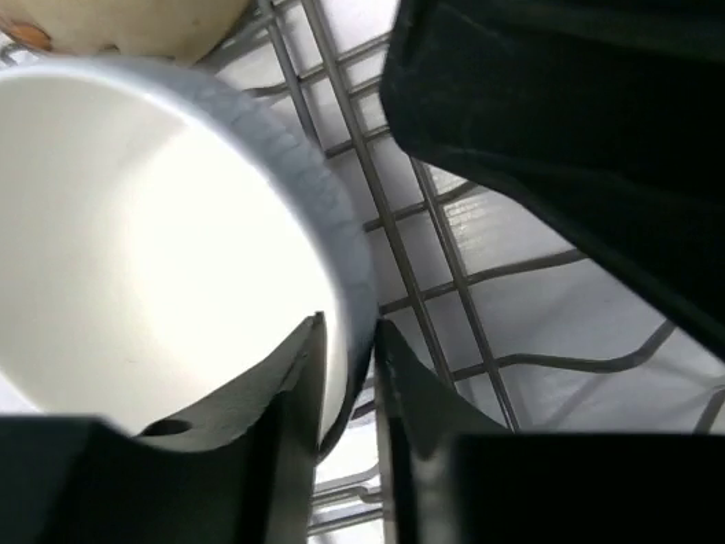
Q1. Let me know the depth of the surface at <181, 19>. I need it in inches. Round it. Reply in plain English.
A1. The camera is separated from the surface at <181, 19> by 7 in.

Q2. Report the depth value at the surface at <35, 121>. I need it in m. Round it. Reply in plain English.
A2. Seen from the camera, the surface at <35, 121> lies at a depth of 0.13 m.

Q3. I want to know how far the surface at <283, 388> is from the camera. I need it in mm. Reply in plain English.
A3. Seen from the camera, the surface at <283, 388> lies at a depth of 94 mm.

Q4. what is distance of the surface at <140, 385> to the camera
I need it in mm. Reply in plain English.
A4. The depth of the surface at <140, 385> is 171 mm.

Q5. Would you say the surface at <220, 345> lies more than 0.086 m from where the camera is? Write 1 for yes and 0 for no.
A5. 1

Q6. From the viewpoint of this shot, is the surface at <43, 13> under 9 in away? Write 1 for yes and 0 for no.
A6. 1

